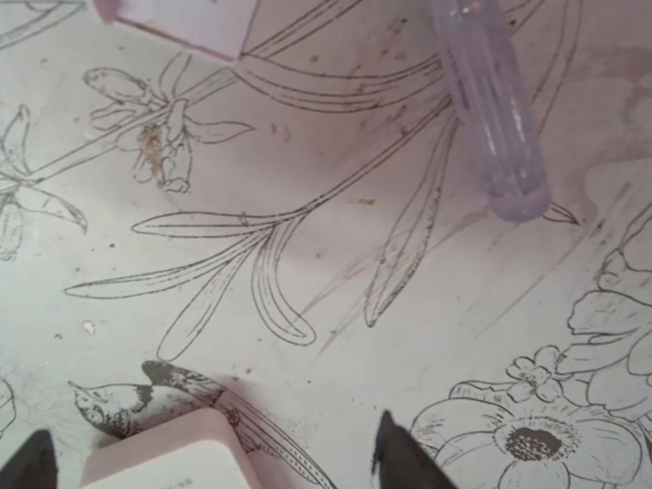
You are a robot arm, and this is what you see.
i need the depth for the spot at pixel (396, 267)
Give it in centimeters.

Roughly 16.6 centimeters.

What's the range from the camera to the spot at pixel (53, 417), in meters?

It's 0.157 meters away.

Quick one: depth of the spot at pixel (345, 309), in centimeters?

Depth: 16.8 centimeters.

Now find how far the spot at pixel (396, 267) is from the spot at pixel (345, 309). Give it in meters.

Around 0.021 meters.

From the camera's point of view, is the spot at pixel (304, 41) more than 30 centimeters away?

no

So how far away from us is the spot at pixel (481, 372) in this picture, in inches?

Close to 7.7 inches.

